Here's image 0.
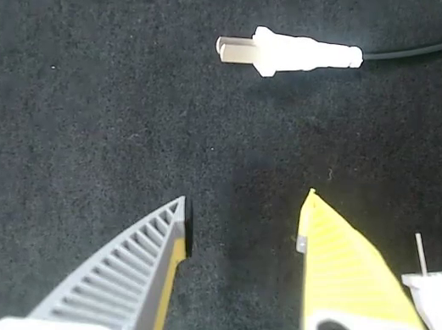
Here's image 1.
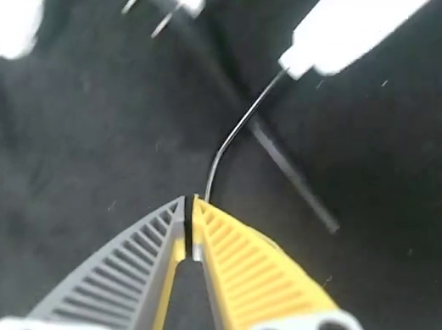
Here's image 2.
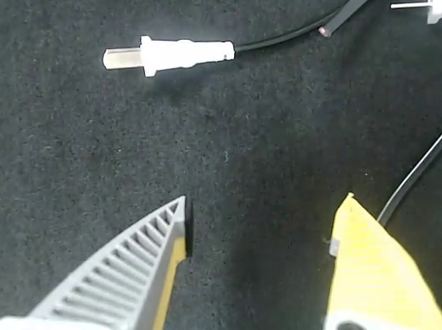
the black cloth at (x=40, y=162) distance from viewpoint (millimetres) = 167
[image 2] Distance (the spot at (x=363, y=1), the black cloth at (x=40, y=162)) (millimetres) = 156
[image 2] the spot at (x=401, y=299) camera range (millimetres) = 85
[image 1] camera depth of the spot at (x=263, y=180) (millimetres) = 156
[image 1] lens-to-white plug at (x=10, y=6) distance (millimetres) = 126
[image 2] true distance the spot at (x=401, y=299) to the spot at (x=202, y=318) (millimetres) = 95
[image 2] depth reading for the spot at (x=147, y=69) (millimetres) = 158
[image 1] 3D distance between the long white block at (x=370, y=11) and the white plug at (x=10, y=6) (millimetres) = 121
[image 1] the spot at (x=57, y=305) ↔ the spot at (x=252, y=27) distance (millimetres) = 109
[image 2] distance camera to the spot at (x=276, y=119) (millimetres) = 166
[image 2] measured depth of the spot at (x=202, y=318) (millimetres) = 161
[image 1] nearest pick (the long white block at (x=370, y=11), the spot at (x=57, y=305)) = spot at (x=57, y=305)
